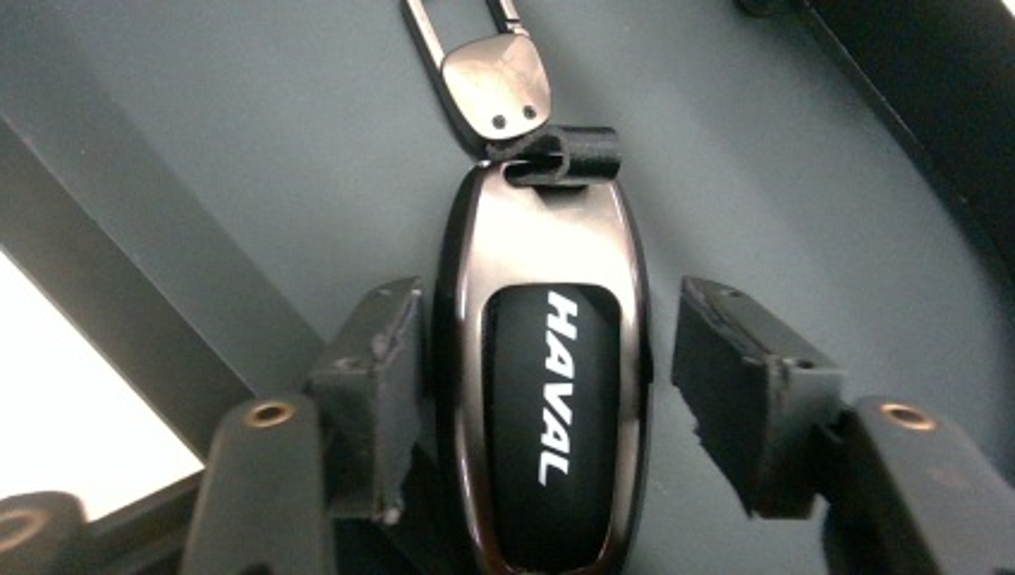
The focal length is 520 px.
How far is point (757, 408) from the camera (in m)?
0.067
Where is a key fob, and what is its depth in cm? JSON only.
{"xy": [539, 312], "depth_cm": 8.2}
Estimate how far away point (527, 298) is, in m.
0.082
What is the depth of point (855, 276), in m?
0.123
